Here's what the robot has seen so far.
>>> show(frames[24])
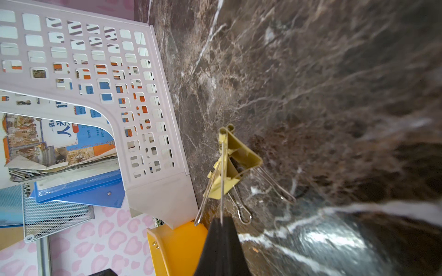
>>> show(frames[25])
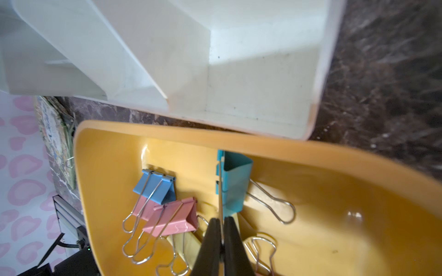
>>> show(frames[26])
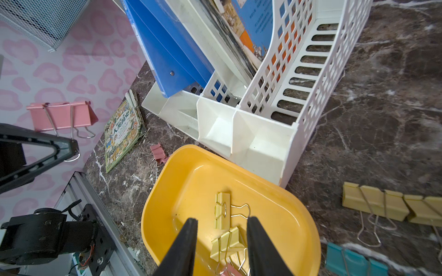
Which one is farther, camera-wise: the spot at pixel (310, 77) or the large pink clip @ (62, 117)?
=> the spot at pixel (310, 77)
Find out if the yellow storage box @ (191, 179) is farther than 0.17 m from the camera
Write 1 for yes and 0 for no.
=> 1
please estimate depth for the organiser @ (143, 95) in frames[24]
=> 0.244 m
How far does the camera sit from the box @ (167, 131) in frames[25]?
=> 0.074 m
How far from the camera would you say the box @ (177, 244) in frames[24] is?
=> 0.191 m
